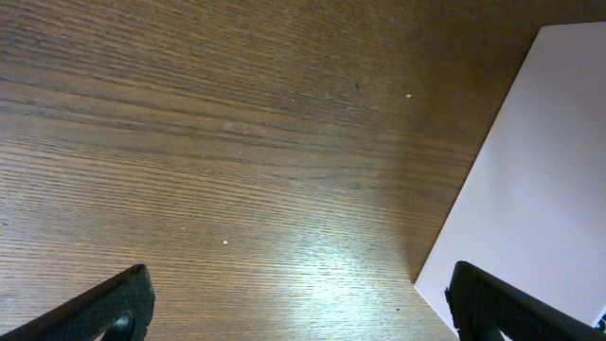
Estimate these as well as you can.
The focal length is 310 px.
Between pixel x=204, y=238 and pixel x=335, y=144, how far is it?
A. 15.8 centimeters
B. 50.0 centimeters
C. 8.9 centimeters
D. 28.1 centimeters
C
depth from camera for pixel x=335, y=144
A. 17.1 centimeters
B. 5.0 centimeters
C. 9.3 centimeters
A
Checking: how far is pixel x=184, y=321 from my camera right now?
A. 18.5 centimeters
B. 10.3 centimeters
A
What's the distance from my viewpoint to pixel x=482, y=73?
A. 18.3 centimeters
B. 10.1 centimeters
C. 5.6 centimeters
A
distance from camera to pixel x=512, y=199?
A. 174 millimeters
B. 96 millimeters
A
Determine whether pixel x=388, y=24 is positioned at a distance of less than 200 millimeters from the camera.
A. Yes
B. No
A
